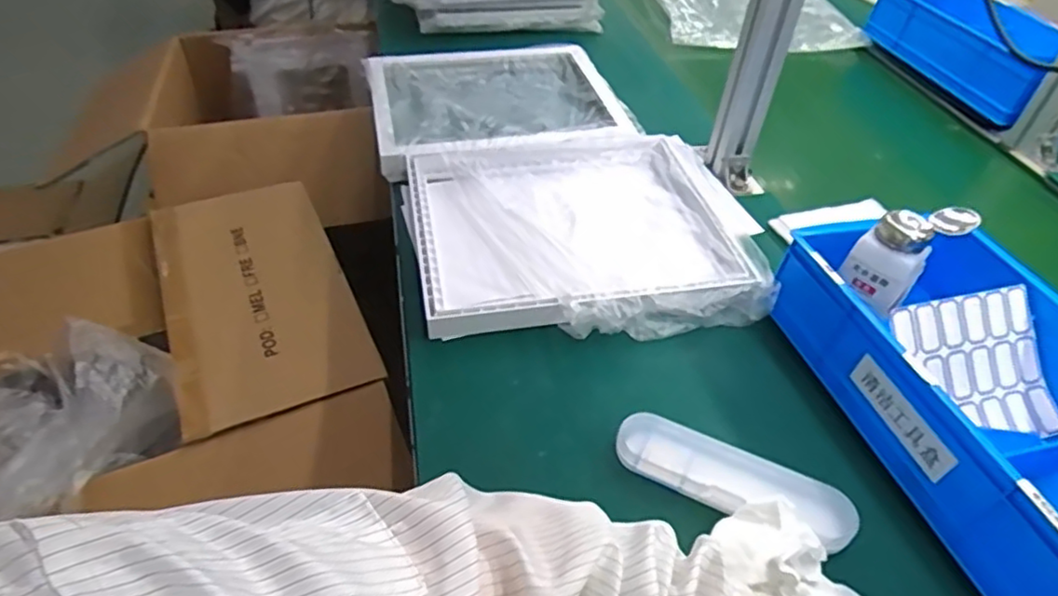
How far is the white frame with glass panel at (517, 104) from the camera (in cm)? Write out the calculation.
Edge pixels: (379, 157), (627, 107)
Physical size: about 35.0 cm
Size in the image = sqrt((627 - 379)^2 + (157 - 107)^2) = 253 px
Focal length: about 640 px
Depth = focal length * physical size / size in the image = 640 * 35.0 / 253 = 88.5 cm
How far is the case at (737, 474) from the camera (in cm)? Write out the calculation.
Edge pixels: (617, 433), (858, 532)
Physical size: about 19.9 cm
Size in the image = sqrt((858 - 617)^2 + (532 - 433)^2) = 261 px
Depth = focal length * physical size / size in the image = 640 * 19.9 / 261 = 48.8 cm
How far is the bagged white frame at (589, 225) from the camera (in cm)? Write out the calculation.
Edge pixels: (418, 261), (753, 224)
Physical size: about 36.8 cm
Size in the image = sqrt((753 - 418)^2 + (261 - 224)^2) = 337 px
Depth = focal length * physical size / size in the image = 640 * 36.8 / 337 = 69.9 cm
